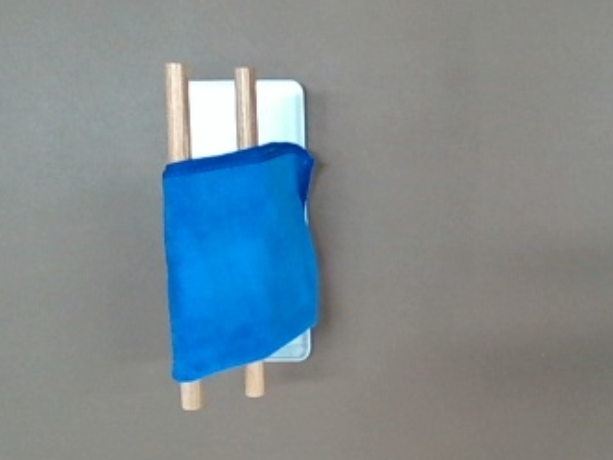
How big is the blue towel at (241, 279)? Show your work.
Actual size ≈ 15.1 cm
Edges: (237, 151), (244, 362)
Size in the image = √((244 − 237)² + (362 − 151)²) = 211 px
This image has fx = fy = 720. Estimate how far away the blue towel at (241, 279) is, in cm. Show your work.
Distance from the camera = focal length × actual size ÷ size in the image = 720 × 15.1 ÷ 211 = 51.5 cm
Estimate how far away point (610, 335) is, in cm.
64.3
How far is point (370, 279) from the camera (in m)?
0.630
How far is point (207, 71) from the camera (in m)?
0.601
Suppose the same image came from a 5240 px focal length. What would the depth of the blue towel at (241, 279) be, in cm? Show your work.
Distance from the camera = focal length × actual size ÷ size in the image = 5240 × 15.1 ÷ 211 = 375.0 cm
